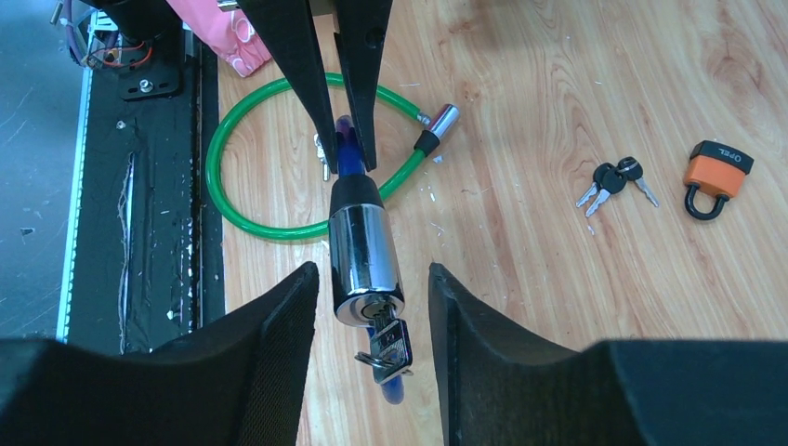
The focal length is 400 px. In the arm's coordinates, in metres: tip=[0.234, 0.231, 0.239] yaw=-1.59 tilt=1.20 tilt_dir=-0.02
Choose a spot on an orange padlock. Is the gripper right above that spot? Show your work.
Orange padlock: pixel (720, 164)
Spot straight below the gripper: (374, 273)
Offset right in the picture ≈ 0.309 m
Offset up in the picture ≈ 0.139 m
Picture right, in the arm's axes = (cos(yaw), sin(yaw)) = (cos(-1.59), sin(-1.59)) = (-0.019, -1.000)
Picture up, in the arm's axes = (-sin(yaw), cos(yaw)) = (1.000, -0.019)
Move = offset right * picture right + offset up * picture up = 0.309 * (-0.019, -1.000) + 0.139 * (1.000, -0.019) = (0.133, -0.312) m
Target = tip + move = (0.234, 0.231) + (0.133, -0.312) = (0.367, -0.081) m
Distance to move = sqrt(0.133^2 + (-0.312)^2) = 0.339 m
Lined up (within 0.02 m)? 0.339 >= 0.02, so no
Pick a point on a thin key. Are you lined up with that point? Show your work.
Thin key: pixel (614, 180)
Spot straight below the gripper: (374, 273)
Offset right in the picture ≈ 0.218 m
Offset up in the picture ≈ 0.129 m
Picture right, in the arm's axes = (cos(yaw), sin(yaw)) = (cos(-1.59), sin(-1.59)) = (-0.019, -1.000)
Picture up, in the arm's axes = (-sin(yaw), cos(yaw)) = (1.000, -0.019)
Move = offset right * picture right + offset up * picture up = 0.218 * (-0.019, -1.000) + 0.129 * (1.000, -0.019) = (0.125, -0.220) m
Target = tip + move = (0.234, 0.231) + (0.125, -0.220) = (0.359, 0.011) m
Distance to move = sqrt(0.125^2 + (-0.220)^2) = 0.253 m
Lined up (within 0.02 m)? 0.253 >= 0.02, so no
